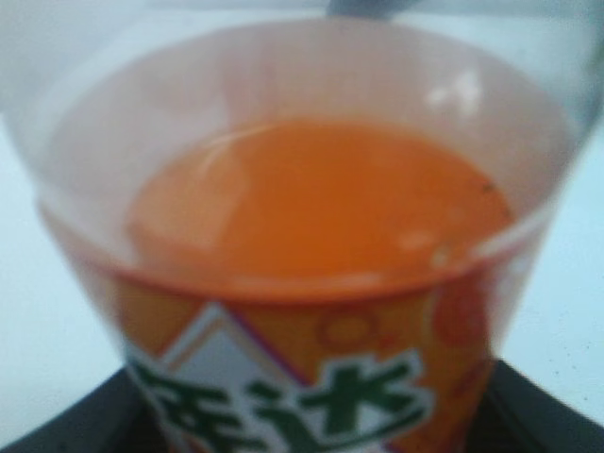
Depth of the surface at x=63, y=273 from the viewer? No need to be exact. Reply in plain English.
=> That's 263 millimeters.
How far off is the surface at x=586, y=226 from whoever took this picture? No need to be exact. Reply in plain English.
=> 271 millimeters.
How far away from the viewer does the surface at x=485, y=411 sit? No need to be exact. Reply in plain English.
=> Close to 82 millimeters.
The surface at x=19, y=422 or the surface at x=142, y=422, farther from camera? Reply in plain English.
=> The farther one is the surface at x=19, y=422.
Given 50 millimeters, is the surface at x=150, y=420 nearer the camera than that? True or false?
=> False.
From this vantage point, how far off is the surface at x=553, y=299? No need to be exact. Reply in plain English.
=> Close to 232 millimeters.
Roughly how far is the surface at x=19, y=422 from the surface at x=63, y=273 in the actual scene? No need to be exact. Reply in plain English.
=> That's roughly 87 millimeters.
